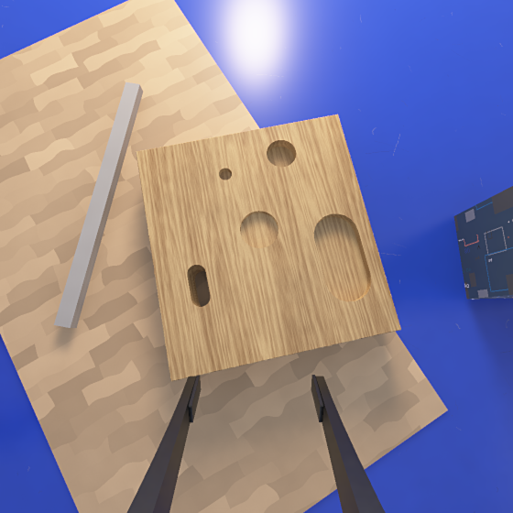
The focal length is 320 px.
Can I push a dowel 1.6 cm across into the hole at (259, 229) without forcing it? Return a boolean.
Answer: True
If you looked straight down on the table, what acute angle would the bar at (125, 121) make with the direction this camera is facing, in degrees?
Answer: Approx. 7°.
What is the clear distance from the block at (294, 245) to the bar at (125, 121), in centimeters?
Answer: Approx. 2.3 cm.
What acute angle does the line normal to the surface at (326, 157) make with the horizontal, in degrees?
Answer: Approx. 90°.
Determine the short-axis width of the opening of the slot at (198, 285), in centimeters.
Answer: Approx. 1.3 cm.
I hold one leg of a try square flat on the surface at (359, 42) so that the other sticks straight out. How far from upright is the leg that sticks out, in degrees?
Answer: Approx. 0°.
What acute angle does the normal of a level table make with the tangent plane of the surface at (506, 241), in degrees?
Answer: Approx. 0°.
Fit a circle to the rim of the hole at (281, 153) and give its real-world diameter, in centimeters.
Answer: Approx. 2.2 cm.
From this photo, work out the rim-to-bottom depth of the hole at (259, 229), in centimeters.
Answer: Approx. 0.4 cm.
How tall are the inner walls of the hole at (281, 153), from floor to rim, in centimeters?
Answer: Approx. 1.0 cm.
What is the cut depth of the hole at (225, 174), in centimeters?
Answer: Approx. 0.5 cm.
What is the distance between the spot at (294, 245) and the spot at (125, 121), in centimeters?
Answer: Approx. 17.5 cm.
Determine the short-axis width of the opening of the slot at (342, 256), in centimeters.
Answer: Approx. 3.2 cm.
